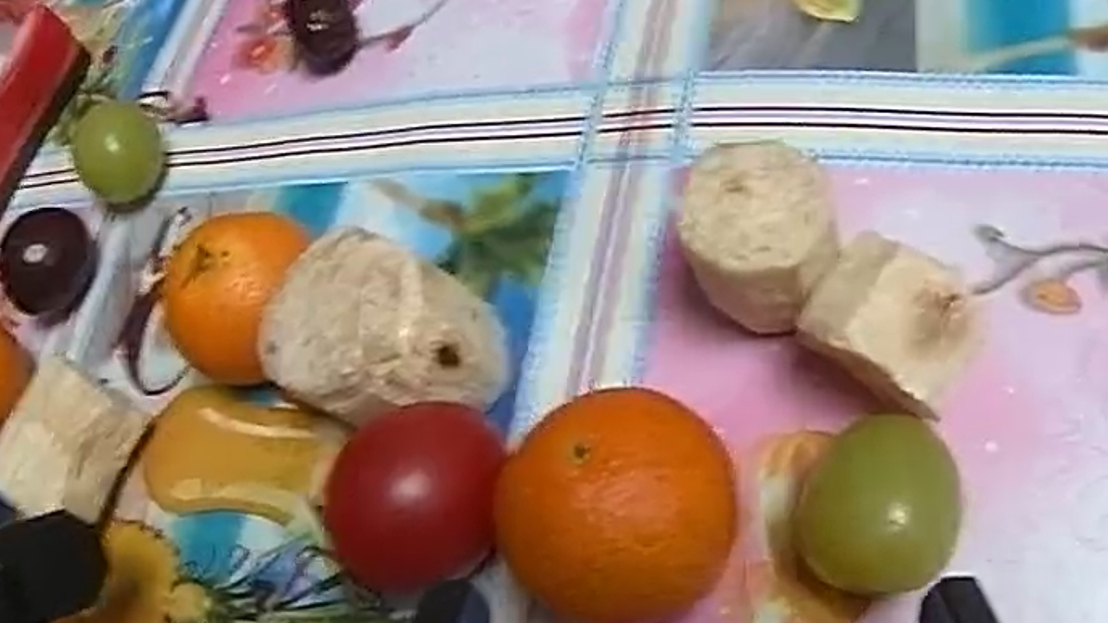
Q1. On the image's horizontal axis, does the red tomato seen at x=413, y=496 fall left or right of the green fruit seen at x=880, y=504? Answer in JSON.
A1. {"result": "left"}

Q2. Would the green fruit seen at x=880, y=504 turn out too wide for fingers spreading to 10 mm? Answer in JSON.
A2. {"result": true}

